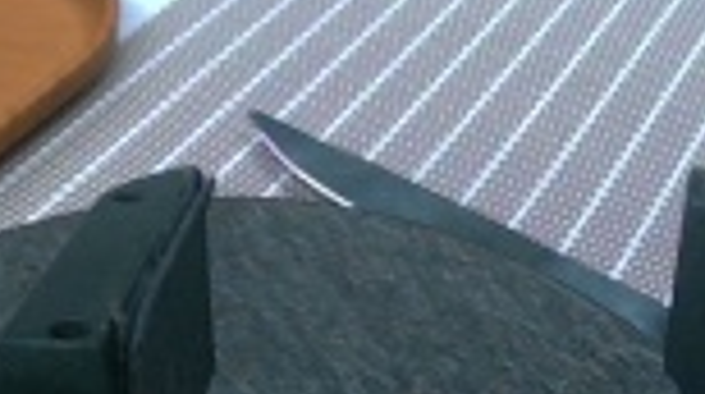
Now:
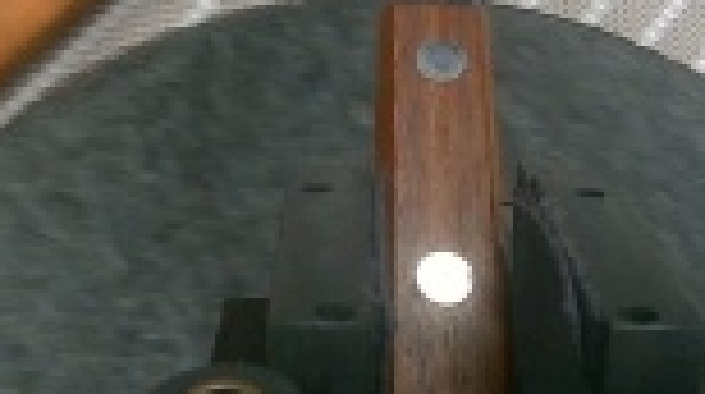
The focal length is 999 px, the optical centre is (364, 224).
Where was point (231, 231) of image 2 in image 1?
out of view
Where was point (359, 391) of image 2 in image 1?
on the gripper
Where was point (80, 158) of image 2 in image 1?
out of view
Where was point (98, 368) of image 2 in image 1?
out of view
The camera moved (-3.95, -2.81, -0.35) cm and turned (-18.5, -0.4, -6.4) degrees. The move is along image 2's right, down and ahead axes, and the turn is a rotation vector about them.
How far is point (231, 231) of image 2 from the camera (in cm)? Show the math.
Same point in image 1: out of view, so can't triangulate
Estimated depth ≈ 17.9 cm
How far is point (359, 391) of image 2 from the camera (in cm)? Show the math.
Same point in image 1: it moves with the camera, so can't triangulate
Estimated depth ≈ 7.9 cm
